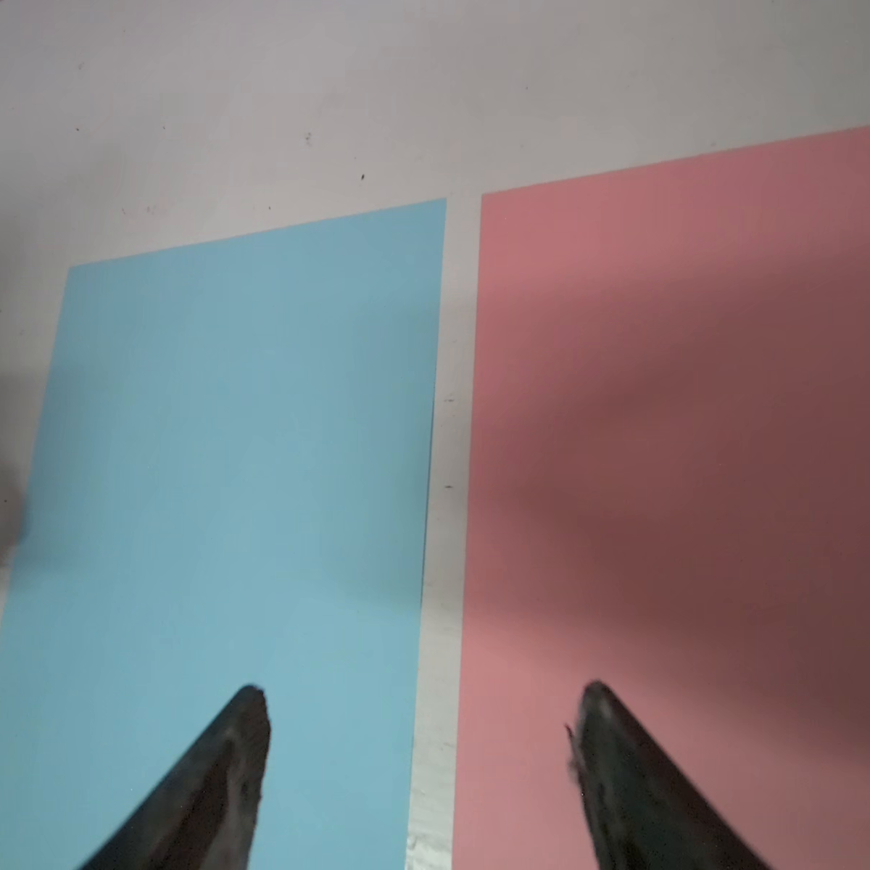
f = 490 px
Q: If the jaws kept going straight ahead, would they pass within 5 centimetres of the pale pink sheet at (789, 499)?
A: no
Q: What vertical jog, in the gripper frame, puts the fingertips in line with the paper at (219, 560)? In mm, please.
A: down 37 millimetres
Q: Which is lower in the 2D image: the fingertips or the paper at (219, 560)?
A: the fingertips
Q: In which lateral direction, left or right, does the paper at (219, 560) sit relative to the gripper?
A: left
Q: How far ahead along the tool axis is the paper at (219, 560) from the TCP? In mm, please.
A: 84 millimetres
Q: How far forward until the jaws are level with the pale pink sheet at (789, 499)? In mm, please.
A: 45 millimetres
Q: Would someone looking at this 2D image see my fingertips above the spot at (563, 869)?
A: yes
